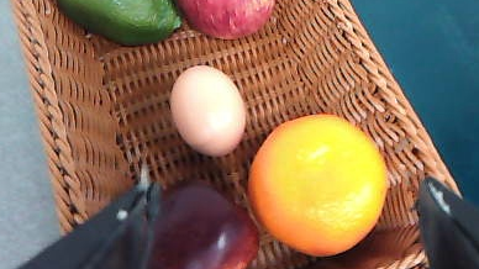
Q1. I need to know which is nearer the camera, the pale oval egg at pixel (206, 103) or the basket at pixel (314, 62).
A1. the pale oval egg

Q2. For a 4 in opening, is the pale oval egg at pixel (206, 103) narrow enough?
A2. yep

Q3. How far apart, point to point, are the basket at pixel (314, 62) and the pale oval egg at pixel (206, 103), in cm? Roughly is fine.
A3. about 9 cm

